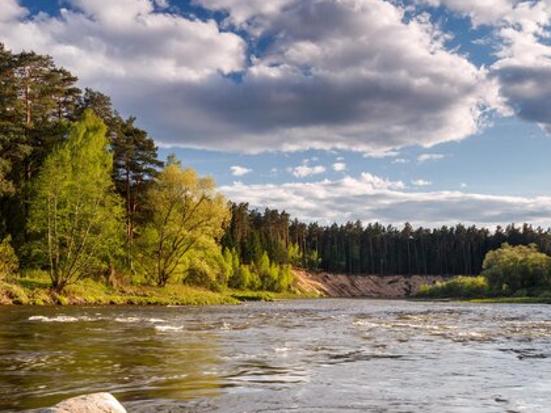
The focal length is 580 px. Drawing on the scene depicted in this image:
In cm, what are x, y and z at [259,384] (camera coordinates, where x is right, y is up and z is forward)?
(-40, -427, 1374)

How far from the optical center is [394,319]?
4427 centimetres

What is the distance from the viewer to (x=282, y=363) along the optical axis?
17.7 meters

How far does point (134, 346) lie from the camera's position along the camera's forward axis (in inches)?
825

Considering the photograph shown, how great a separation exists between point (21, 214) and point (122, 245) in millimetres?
11784

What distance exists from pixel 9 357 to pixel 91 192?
38.1 meters

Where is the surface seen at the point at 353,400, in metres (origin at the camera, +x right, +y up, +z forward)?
(1.63, -4.07, 12.08)

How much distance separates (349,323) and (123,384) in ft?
87.8

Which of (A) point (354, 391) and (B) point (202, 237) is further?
(B) point (202, 237)

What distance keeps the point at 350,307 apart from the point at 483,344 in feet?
159

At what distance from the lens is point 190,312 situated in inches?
1846

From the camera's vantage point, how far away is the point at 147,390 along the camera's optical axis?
12.8 m

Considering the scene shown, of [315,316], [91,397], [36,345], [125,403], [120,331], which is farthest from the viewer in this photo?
[315,316]

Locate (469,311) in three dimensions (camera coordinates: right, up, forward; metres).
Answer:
(19.81, -10.77, 59.59)

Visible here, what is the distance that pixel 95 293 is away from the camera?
183 feet

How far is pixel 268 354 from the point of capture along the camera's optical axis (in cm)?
1990

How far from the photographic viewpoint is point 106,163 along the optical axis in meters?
59.9

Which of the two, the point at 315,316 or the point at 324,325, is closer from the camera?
the point at 324,325

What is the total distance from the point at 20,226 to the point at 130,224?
14321 mm

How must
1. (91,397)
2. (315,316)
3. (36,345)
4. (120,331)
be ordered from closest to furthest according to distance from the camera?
(91,397), (36,345), (120,331), (315,316)

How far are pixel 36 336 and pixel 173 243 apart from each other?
46636 mm

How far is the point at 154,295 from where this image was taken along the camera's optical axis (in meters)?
64.5

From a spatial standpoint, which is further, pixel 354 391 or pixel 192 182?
pixel 192 182
